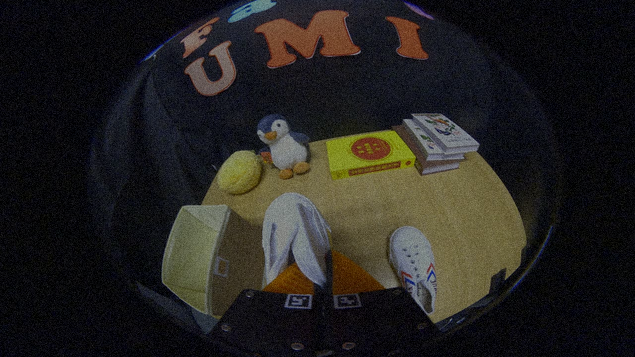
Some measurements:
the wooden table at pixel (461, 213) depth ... 0.305 m
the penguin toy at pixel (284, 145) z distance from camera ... 0.472 m
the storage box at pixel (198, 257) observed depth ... 0.303 m
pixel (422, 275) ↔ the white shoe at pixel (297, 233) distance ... 0.246 m
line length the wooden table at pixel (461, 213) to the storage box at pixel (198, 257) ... 0.714 m
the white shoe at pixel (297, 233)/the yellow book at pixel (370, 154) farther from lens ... the yellow book
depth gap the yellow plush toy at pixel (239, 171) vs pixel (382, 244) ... 0.144 m
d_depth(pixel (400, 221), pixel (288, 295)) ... 0.278 m
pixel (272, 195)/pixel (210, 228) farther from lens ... pixel (272, 195)
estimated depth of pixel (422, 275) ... 0.197 m
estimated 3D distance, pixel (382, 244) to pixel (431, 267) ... 0.132 m
